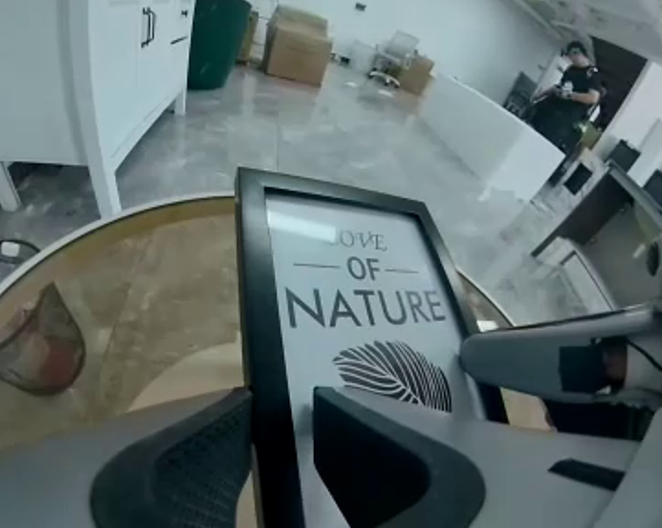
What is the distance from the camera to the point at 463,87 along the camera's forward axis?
2.462 metres

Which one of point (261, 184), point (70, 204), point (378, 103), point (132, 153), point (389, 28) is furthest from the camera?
point (389, 28)

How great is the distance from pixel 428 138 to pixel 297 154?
69.43 inches

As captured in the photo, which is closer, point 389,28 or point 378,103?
point 378,103

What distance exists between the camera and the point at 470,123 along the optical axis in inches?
94.19

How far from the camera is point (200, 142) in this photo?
1.156m

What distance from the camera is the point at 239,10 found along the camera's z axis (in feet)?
3.862

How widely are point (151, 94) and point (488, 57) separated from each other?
668.7 cm

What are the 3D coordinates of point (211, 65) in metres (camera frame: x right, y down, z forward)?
(-0.750, -1.343, 1.465)

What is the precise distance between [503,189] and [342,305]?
2.792 metres

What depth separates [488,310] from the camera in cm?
34.3

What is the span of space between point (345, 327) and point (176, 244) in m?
0.218

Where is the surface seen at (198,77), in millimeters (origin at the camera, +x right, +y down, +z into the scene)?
(-863, -1292, 1510)

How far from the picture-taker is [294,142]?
146.7cm

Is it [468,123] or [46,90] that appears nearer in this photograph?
[46,90]

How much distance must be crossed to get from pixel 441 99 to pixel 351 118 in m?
1.425

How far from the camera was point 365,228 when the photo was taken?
16.0 cm

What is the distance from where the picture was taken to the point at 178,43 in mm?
881

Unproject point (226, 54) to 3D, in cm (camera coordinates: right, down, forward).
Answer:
(-64.1, -140.1, 144.8)

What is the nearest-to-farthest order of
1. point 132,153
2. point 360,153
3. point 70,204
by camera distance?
point 70,204, point 132,153, point 360,153

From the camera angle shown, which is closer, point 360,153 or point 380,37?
point 360,153

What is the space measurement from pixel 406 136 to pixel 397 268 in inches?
99.24

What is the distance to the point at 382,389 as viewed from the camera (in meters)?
0.129
